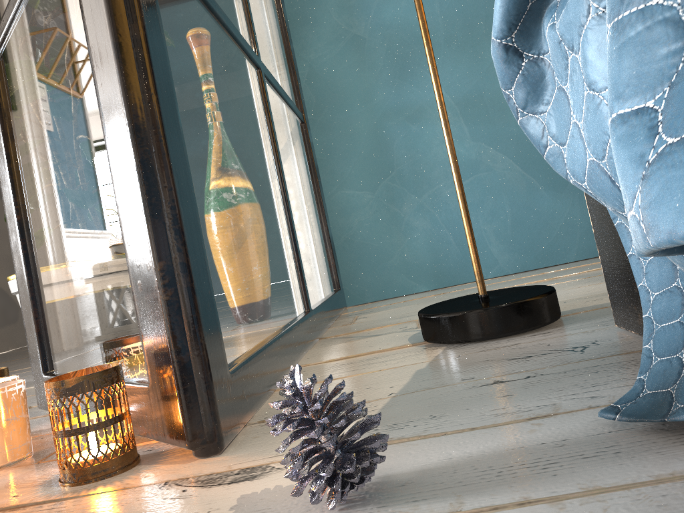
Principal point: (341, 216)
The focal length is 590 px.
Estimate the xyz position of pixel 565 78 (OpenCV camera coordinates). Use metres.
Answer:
(0.15, -0.09, 0.40)

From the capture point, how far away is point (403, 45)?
199 cm

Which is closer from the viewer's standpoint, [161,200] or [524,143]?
[161,200]

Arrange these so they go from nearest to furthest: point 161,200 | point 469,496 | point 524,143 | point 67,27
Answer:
point 469,496 < point 161,200 < point 67,27 < point 524,143

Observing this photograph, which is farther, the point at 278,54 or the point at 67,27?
the point at 278,54

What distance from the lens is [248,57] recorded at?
125cm

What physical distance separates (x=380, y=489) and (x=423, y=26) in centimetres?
81

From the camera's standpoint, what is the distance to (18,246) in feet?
3.44

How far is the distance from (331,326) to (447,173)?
71cm

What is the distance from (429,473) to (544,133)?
27cm

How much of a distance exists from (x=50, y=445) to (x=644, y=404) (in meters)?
0.75

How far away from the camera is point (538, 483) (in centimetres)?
39

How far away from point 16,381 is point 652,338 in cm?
76

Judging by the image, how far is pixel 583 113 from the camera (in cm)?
37

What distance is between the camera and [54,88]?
0.82 m

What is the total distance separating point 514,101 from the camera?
1.50 ft

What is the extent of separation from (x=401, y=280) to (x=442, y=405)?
1.35 meters

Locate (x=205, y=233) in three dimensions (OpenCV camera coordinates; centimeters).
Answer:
(-17, 2, 73)

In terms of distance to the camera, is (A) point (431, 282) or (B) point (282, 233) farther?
(A) point (431, 282)

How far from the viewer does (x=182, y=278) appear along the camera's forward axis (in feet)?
2.00

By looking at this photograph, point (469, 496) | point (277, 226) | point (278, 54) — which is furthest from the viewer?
point (278, 54)

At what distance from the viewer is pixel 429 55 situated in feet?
3.37

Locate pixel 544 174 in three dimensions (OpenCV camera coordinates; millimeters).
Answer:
(658, -137, 1923)
